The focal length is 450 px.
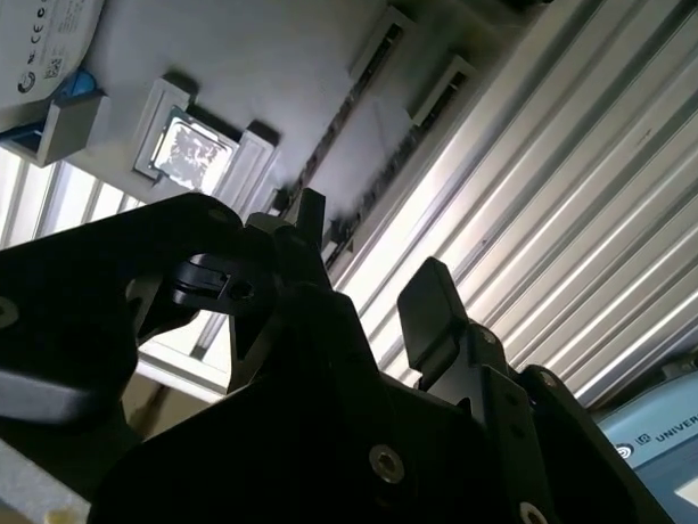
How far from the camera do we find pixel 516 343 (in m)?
0.314

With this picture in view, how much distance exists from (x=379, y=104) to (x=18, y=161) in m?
0.208

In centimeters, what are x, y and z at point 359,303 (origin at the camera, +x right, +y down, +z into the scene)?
(0.7, 2.8, 29.9)

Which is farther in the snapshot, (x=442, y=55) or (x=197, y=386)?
(x=197, y=386)

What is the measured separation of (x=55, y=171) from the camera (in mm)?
259

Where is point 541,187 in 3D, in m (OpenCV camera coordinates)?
(0.111, -0.043, 0.258)

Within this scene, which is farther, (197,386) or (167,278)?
(197,386)

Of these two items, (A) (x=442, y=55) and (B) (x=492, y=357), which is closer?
(B) (x=492, y=357)

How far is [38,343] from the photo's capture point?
62 mm

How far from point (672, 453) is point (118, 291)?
38.5 centimetres

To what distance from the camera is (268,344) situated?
0.095 m

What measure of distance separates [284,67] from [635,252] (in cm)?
23.6

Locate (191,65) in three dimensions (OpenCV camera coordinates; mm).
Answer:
(-78, -97, 222)

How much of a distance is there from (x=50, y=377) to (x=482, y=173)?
236 mm

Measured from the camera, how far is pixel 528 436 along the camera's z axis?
0.081 metres

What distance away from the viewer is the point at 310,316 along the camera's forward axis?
3.45 inches

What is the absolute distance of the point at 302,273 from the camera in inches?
4.09

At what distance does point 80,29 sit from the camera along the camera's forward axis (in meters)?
0.199

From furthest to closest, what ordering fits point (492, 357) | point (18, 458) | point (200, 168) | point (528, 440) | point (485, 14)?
point (200, 168) > point (485, 14) > point (492, 357) > point (528, 440) > point (18, 458)

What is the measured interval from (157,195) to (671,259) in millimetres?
315

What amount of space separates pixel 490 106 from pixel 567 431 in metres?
0.186

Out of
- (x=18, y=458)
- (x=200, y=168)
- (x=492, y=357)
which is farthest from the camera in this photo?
(x=200, y=168)

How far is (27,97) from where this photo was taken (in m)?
0.191
